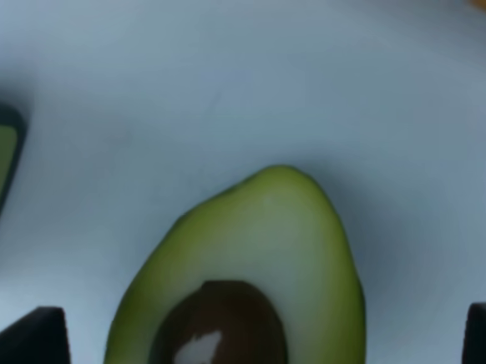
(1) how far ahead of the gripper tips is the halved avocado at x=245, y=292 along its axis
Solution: That'd be 0.009 m.
